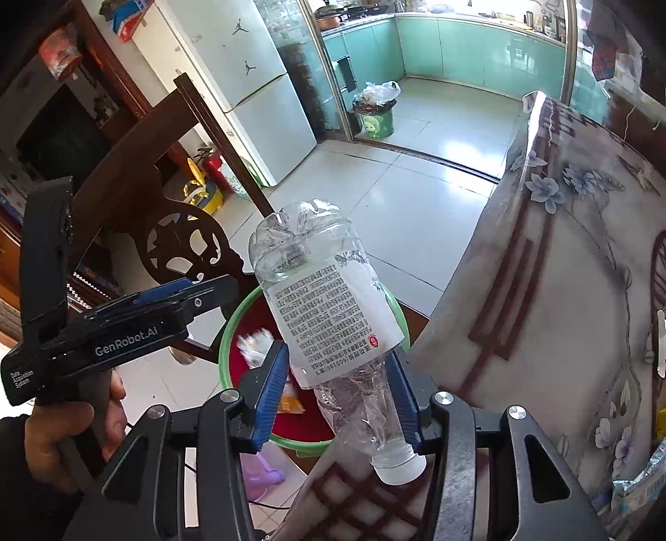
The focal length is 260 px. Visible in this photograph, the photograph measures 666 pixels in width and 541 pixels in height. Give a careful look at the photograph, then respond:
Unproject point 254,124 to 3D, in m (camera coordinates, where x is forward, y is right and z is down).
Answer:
(1.151, -0.427, -0.849)

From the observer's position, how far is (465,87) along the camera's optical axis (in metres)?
1.644

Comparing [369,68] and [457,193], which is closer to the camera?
[457,193]

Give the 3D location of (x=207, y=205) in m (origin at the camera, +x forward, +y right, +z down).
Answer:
(1.499, -0.836, -0.500)

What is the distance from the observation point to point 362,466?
15.6cm

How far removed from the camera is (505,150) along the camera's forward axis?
1173mm

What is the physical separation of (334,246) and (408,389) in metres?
0.073

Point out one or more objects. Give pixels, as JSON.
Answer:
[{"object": "clear plastic bottle", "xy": [329, 316]}, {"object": "floral cloth", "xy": [562, 291]}]

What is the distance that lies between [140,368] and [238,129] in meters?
1.525

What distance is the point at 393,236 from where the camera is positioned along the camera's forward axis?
111.3 centimetres

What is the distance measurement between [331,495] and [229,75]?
1.474m

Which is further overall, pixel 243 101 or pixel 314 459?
pixel 243 101

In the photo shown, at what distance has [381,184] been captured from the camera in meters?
1.281

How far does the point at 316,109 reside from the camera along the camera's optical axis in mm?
1465

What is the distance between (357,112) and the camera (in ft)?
4.443

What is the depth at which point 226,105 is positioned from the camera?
981 millimetres

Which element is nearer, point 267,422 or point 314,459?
point 267,422

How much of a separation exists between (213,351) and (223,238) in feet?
0.880
